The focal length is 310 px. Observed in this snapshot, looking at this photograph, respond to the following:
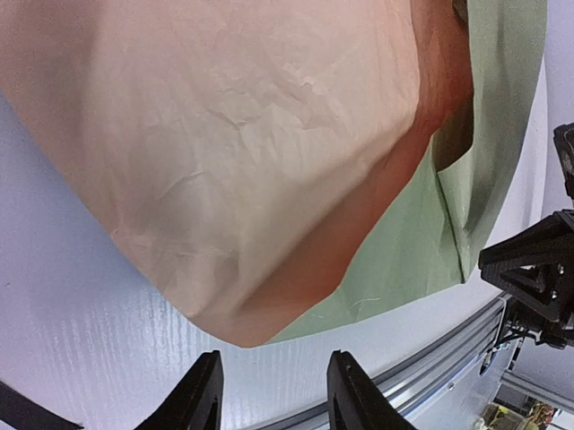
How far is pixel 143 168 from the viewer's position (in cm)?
11.4

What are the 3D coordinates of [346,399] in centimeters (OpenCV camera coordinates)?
(1.9, 5.3, 7.2)

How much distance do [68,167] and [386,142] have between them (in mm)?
173

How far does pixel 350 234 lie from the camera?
177 mm

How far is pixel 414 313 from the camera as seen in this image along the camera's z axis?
0.239 m

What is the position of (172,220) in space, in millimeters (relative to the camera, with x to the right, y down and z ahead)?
(-45, 5, 124)

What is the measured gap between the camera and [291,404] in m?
0.179

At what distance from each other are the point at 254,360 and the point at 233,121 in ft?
0.415

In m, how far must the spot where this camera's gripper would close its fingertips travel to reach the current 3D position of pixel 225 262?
0.059

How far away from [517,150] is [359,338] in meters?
0.210

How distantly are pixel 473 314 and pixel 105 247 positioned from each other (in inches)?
16.30

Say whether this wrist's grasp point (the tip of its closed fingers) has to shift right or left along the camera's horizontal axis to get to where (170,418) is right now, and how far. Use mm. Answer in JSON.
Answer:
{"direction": "left", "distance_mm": 25}

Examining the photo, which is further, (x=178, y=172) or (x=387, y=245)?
(x=387, y=245)

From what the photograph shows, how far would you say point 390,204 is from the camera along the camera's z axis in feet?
0.631

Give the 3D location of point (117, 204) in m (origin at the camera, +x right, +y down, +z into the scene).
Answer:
(-0.065, -0.002, 0.110)

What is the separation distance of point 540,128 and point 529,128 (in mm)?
106

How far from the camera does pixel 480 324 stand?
33.0 cm

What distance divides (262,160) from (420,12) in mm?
182

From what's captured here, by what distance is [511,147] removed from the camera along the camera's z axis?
0.677 feet

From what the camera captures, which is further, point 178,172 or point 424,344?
point 424,344

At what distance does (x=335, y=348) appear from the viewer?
190 millimetres

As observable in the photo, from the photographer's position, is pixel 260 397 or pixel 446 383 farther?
pixel 446 383

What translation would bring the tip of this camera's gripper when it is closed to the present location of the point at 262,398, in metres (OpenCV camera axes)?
(-0.011, 0.065, 0.071)

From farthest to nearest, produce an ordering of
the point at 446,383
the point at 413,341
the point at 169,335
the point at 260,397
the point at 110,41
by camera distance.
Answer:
1. the point at 446,383
2. the point at 413,341
3. the point at 260,397
4. the point at 169,335
5. the point at 110,41

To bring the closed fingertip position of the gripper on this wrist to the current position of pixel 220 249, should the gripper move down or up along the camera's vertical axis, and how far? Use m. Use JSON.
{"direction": "up", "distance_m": 0.034}

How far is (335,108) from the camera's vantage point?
0.519 ft

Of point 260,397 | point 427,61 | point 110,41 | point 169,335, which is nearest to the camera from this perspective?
point 110,41
